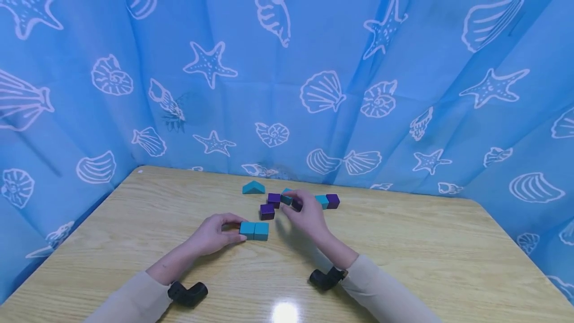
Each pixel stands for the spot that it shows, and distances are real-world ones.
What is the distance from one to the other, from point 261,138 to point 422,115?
1.156ft

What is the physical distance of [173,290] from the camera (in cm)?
32.8

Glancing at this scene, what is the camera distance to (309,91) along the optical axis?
442mm

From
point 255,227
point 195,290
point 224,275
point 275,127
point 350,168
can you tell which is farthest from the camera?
point 350,168

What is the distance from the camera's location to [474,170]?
0.556 metres

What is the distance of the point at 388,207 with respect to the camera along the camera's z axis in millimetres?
574

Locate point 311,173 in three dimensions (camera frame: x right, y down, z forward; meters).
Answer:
(0.080, 0.041, 0.592)

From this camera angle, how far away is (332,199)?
0.537m

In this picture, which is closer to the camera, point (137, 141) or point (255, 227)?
point (255, 227)

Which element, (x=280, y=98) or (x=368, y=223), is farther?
(x=368, y=223)

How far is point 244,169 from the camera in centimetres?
60.8

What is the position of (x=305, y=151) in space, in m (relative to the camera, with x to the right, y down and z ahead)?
(0.057, -0.026, 0.544)

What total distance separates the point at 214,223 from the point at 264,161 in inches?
9.43

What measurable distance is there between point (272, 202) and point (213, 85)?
12.46 inches

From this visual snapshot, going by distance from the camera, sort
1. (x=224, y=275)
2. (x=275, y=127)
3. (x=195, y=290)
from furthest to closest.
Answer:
(x=275, y=127) > (x=224, y=275) > (x=195, y=290)

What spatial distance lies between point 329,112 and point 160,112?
0.390 m

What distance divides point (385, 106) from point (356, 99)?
0.250 ft

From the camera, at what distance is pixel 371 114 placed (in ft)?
1.528

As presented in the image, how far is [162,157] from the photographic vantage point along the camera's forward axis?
60.0 cm

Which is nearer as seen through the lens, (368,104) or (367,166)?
(368,104)

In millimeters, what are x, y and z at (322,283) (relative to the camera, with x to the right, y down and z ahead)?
(68, 239, 372)

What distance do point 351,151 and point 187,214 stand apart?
0.431 meters

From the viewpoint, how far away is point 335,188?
620 millimetres
